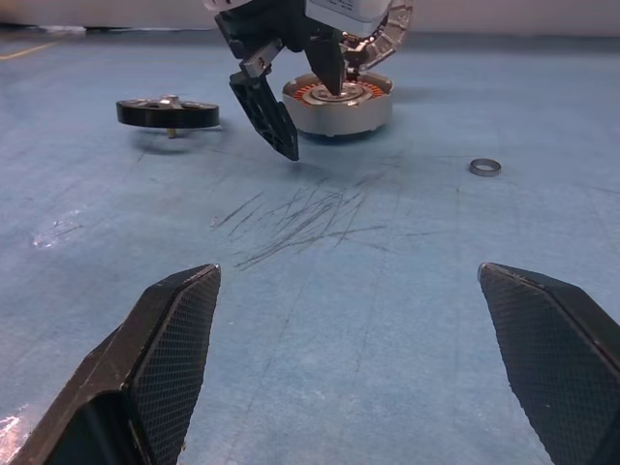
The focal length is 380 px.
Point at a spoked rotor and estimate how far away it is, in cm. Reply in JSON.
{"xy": [169, 112], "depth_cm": 31.6}
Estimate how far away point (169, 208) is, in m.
0.269
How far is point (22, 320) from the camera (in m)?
0.194
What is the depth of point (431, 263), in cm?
21.1
